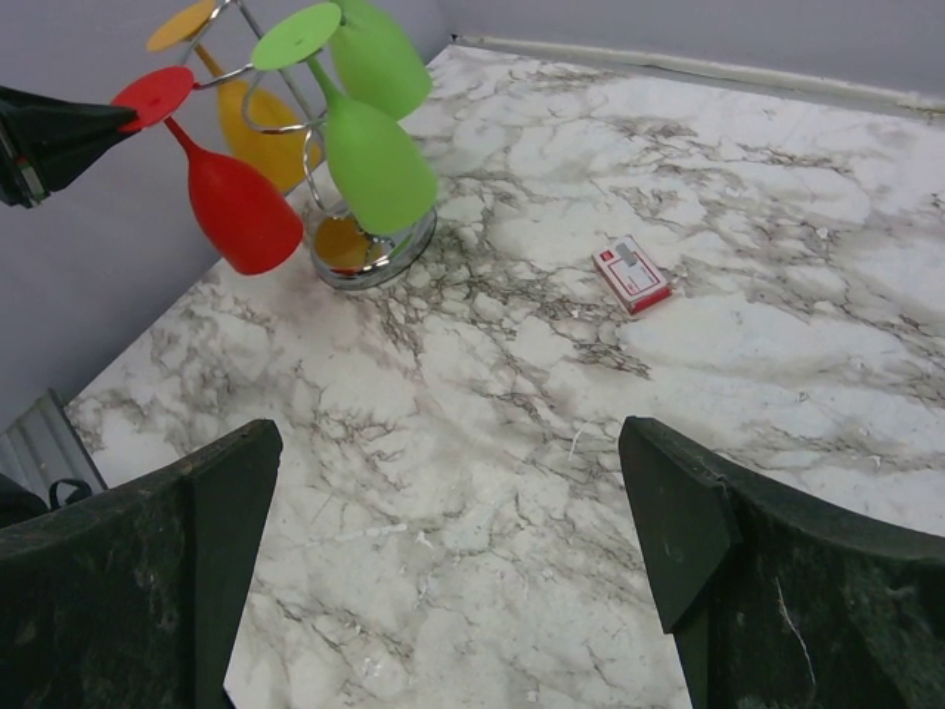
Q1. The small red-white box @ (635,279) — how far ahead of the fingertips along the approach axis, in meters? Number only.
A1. 0.270

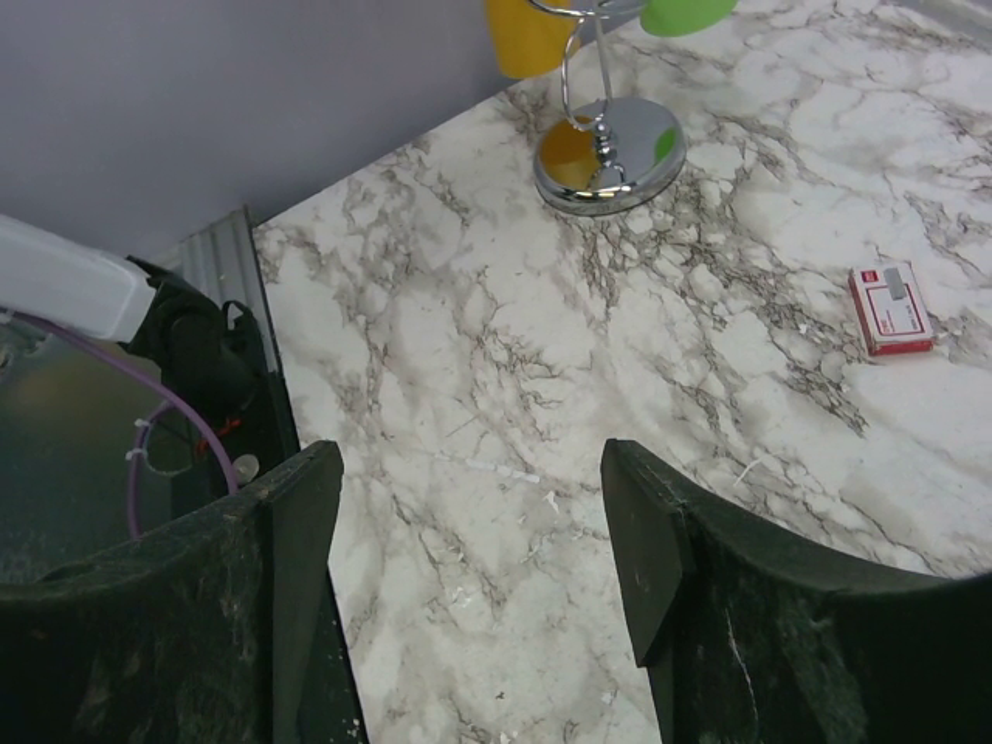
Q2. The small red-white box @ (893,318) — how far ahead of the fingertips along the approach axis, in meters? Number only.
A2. 0.206

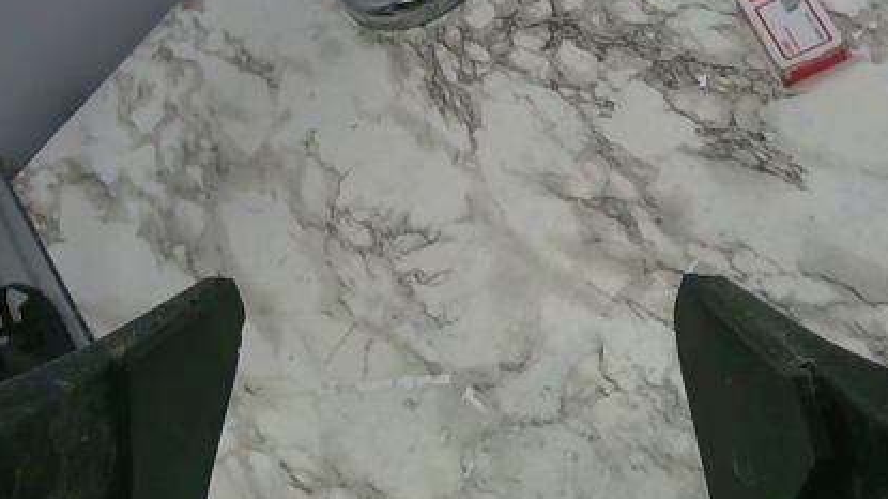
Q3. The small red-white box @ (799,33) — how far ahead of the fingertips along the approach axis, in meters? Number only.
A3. 0.271

